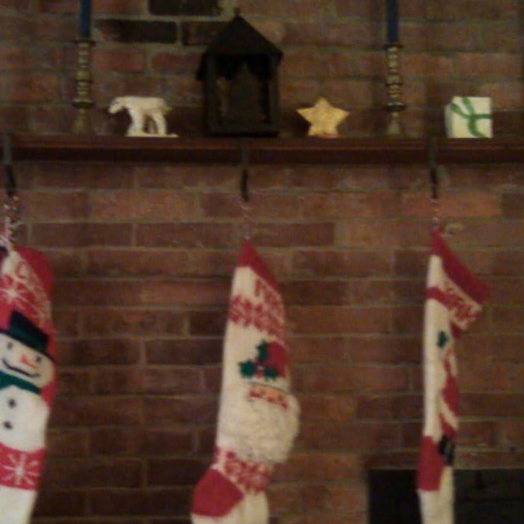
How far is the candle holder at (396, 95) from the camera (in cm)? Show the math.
Opposite edges: (393, 45), (396, 136)
Real size ≈ 18.8 cm
Apparent size = √((396 - 393)² + (136 - 45)²) = 91 px
Focal length ≈ 810 px
Depth = focal length × real size / apparent size = 810 × 18.8 / 91 = 167.3 cm
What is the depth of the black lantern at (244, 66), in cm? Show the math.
Opposite edges: (237, 10), (236, 136)
Real size ≈ 25.3 cm
Apparent size = √((237 - 236)² + (136 - 10)²) = 126 px
Depth = focal length × real size / apparent size = 810 × 25.3 / 126 = 162.6 cm
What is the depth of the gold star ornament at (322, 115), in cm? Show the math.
Opposite edges: (298, 113), (349, 113)
Real size ≈ 10.6 cm
Apparent size = 349 - 298 = 51 px
Depth = focal length × real size / apparent size = 810 × 10.6 / 51 = 168.4 cm
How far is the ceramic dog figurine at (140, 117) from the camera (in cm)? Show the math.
Opposite edges: (107, 110), (170, 111)
Real size ≈ 12.6 cm
Apparent size = √((170 - 107)² + (111 - 110)²) = 63 px
Depth = focal length × real size / apparent size = 810 × 12.6 / 63 = 162.0 cm
